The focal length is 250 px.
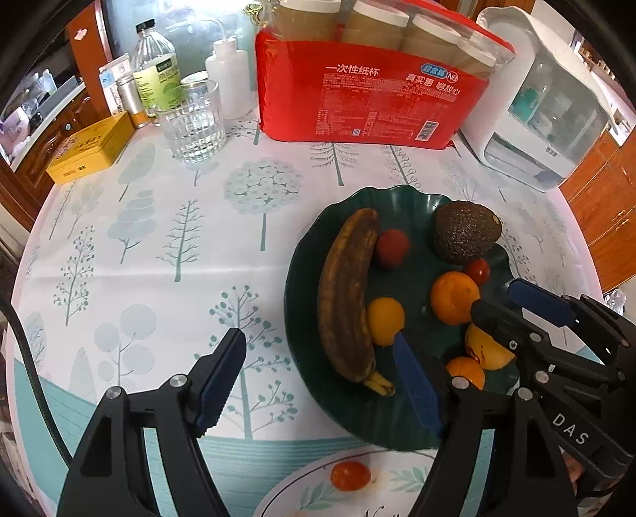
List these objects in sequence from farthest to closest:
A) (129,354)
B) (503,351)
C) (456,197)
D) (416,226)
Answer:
(456,197), (416,226), (129,354), (503,351)

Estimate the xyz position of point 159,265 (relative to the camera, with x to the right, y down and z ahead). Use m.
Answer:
(-0.152, -0.004, 0.201)

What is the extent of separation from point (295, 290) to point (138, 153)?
1.089 feet

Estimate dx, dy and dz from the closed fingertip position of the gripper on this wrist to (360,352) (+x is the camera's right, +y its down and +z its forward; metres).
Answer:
(0.030, 0.021, 0.026)

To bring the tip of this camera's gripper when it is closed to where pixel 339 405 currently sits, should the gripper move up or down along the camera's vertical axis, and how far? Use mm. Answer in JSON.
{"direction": "down", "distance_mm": 59}

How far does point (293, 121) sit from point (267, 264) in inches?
6.78

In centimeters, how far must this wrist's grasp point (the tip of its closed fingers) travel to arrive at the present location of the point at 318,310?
3.8

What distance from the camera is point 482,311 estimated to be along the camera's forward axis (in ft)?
0.381

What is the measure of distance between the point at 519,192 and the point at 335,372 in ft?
1.400

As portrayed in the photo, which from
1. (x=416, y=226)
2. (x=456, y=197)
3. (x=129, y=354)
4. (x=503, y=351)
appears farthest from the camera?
(x=456, y=197)

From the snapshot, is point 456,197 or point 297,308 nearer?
point 297,308

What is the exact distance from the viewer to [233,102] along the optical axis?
276 millimetres

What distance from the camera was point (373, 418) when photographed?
0.493 ft

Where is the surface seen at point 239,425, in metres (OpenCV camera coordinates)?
(-0.060, 0.121, 0.155)

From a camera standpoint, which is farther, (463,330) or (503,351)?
(463,330)

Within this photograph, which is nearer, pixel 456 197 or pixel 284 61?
pixel 284 61

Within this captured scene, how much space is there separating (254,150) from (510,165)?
1.405 ft

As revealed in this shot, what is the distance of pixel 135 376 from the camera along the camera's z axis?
6.19 inches

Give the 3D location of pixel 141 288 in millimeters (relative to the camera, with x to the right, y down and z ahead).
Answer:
(-168, 18, 190)

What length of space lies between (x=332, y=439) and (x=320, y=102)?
320mm

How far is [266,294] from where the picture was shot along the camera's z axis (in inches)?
7.92

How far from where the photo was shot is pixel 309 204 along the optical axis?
0.243m

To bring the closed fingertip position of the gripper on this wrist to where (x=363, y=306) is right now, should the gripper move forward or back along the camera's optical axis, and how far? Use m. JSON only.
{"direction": "forward", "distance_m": 0.040}

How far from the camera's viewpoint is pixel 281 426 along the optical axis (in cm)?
15.8

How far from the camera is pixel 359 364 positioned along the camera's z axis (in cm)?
15.4

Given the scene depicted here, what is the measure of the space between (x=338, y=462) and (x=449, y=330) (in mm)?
148

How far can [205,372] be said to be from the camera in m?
0.079
